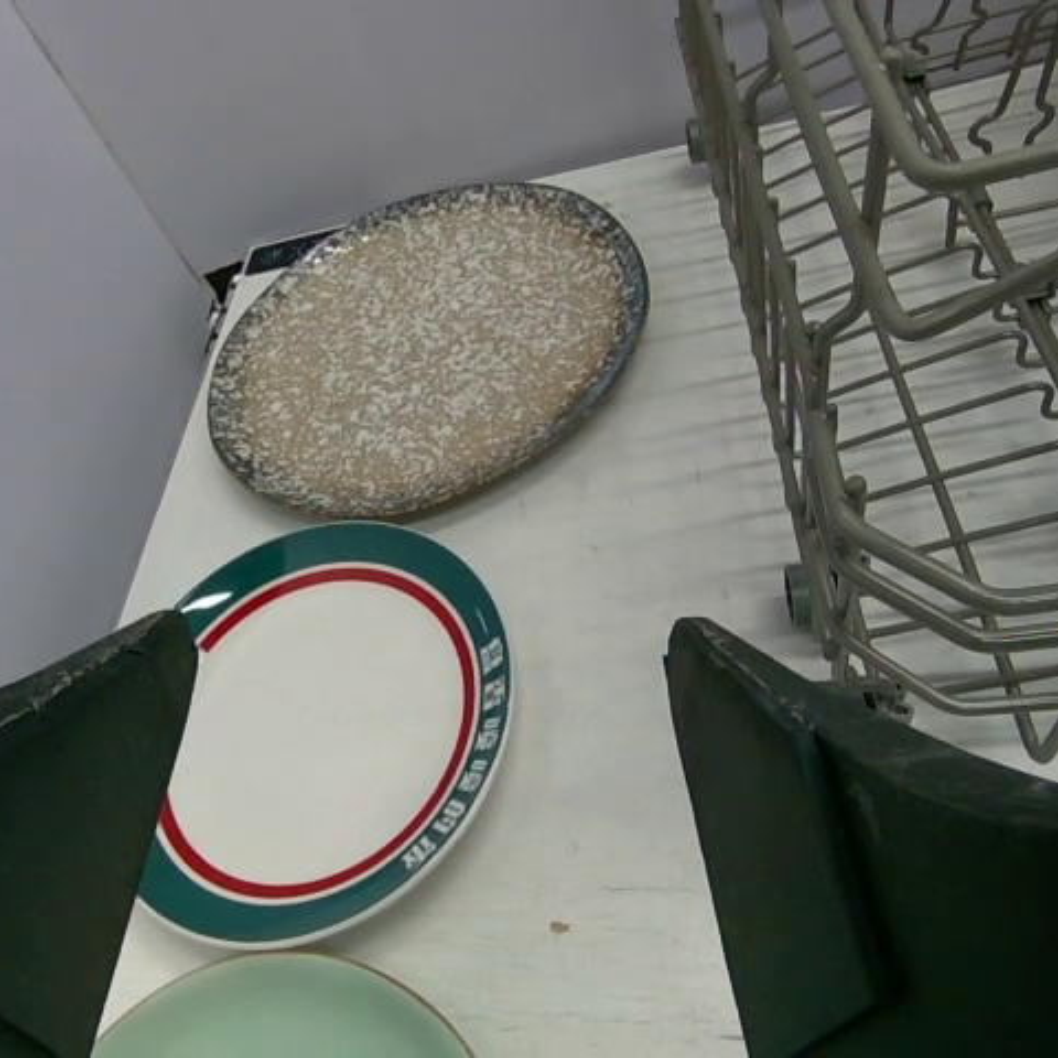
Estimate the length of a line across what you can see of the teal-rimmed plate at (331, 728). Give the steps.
Real size ≈ 19.3 cm
Edge pixels: (306, 941), (363, 524)
Apparent size = √((363 - 306)² + (941 - 524)²) = 421 px
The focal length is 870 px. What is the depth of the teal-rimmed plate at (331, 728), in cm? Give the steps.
Depth = focal length × real size / apparent size = 870 × 19.3 / 421 = 39.9 cm
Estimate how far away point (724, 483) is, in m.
0.41
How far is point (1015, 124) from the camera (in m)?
0.47
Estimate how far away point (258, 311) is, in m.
0.58
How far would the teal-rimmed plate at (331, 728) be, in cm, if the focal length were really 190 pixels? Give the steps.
Depth = focal length × real size / apparent size = 190 × 19.3 / 421 = 8.7 cm
